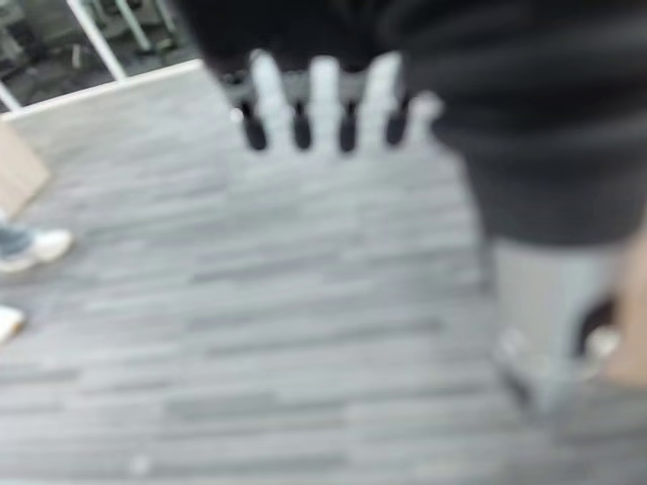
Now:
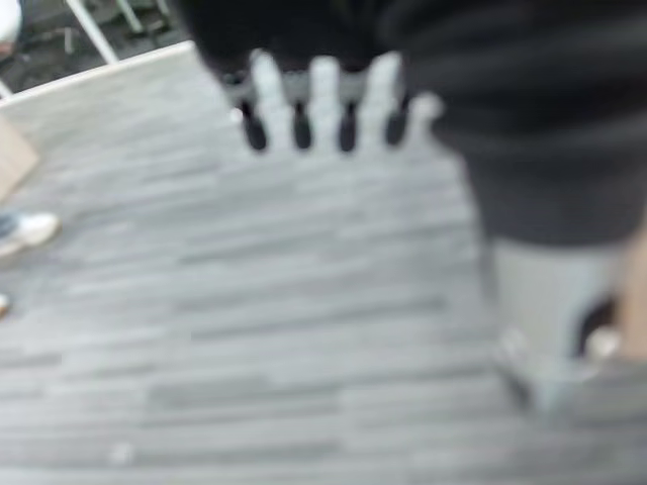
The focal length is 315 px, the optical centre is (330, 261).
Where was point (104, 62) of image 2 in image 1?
[113, 78]
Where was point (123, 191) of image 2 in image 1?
[135, 209]
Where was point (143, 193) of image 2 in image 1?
[153, 211]
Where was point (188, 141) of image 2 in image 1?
[196, 161]
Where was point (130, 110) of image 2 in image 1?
[139, 128]
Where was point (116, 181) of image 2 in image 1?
[127, 199]
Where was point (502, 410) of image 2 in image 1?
[495, 426]
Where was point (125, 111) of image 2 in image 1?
[135, 129]
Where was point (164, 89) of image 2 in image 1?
[172, 107]
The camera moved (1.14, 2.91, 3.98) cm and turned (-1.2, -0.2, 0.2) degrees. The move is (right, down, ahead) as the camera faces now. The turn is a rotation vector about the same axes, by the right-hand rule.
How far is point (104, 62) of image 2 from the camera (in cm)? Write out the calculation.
Match in image 1: (113, 78)
Lens distortion: small
Without the rotation = (113, 78) rotated by (1.2, 0.2, -0.2) degrees = (111, 70)
Parallax in y = 70 - 62 = 8 px, too small to triangulate
Estimated depth ~ 188.3 cm
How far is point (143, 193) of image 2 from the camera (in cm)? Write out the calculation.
Match in image 1: (153, 211)
Lens distortion: small
Without the rotation = (153, 211) rotated by (1.2, 0.2, -0.2) degrees = (154, 205)
Parallax in y = 205 - 193 = 12 px
Pixels from centre = 205 - 261 = -56 px
Depth = (focal length * move down - pixels from centre * move ahead) / parallax = (315 * 2.91 - (-56) * 3.98) / 12 = (916.65 - (-222.88)) / 12 = 1139.53 / 12 = 95.0 cm
